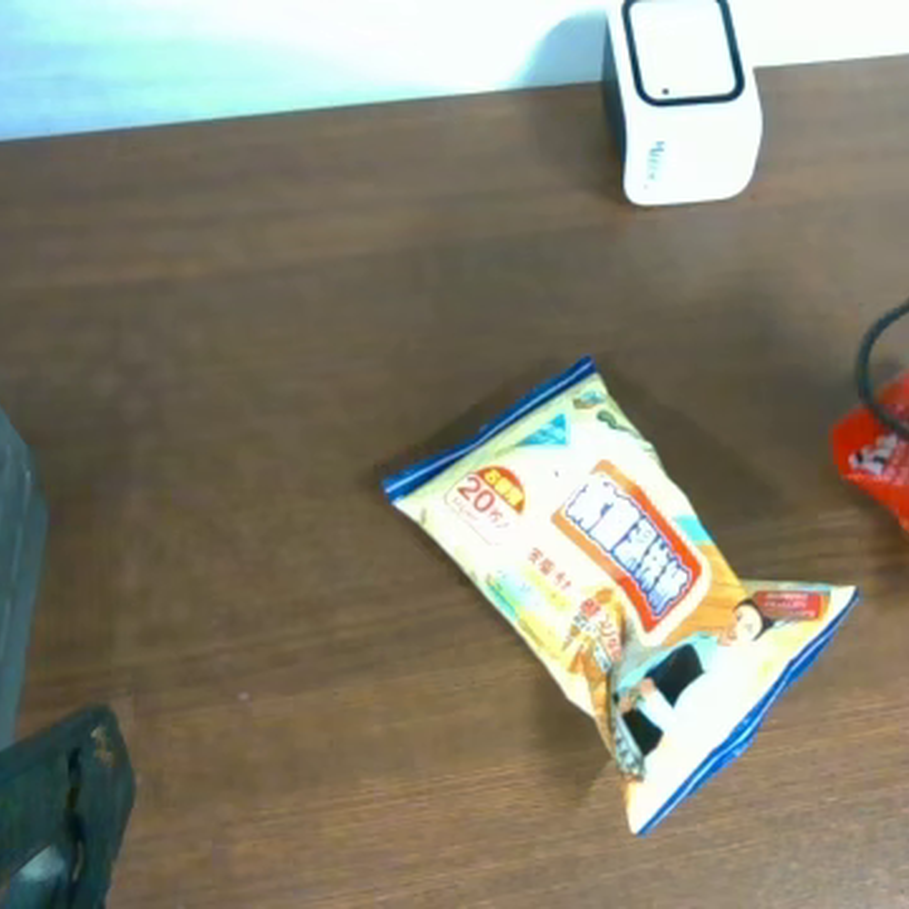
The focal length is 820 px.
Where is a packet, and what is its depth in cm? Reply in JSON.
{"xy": [672, 645], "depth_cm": 36.2}
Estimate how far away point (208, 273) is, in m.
0.522
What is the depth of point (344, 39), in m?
0.569
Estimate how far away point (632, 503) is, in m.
0.393
